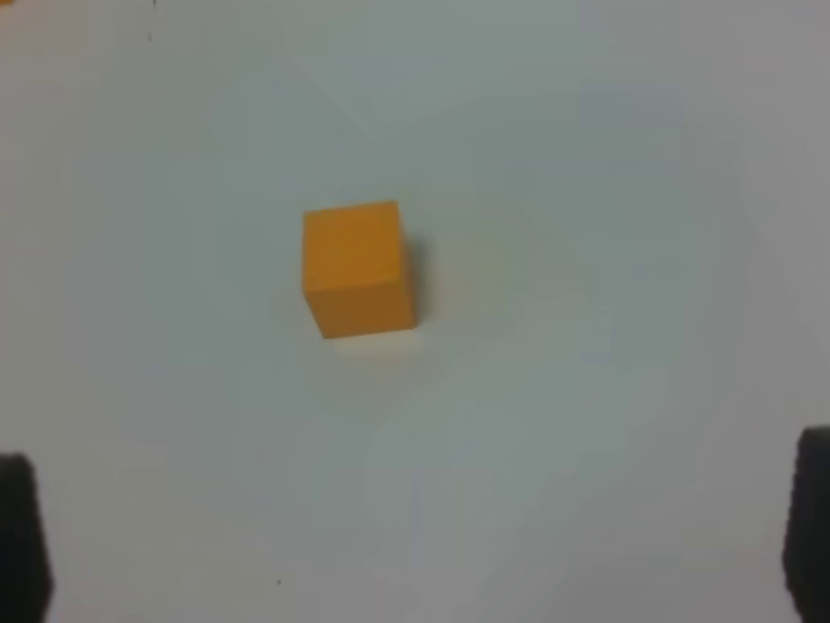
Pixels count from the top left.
1. how far till the fingertips are even with the orange cube at (357, 283)
In cm, please.
The remaining forward travel before the fingers are even with the orange cube at (357, 283) is 19.8 cm.
2. Which way, and how far, should the hand shift sideways to be centered on the orange cube at (357, 283) in cm?
Relative to the jaws, the side-to-side position of the orange cube at (357, 283) is 0.3 cm to the left.
